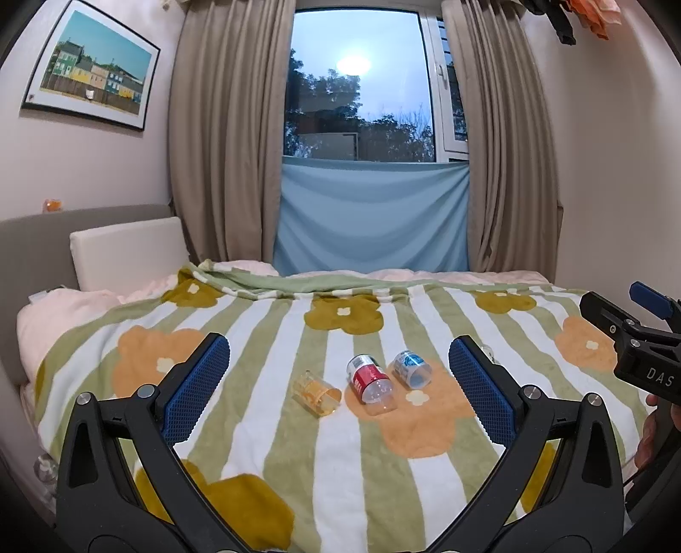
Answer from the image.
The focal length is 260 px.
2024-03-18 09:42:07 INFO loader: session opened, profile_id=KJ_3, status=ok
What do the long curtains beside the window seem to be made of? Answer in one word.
fabric
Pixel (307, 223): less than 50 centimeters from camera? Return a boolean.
false
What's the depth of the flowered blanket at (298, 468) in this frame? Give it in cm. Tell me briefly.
The z-distance from the camera to the flowered blanket at (298, 468) is 28.0 centimeters.
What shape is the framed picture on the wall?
rectangular
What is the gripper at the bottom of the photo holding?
nothing
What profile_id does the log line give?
KJ_3
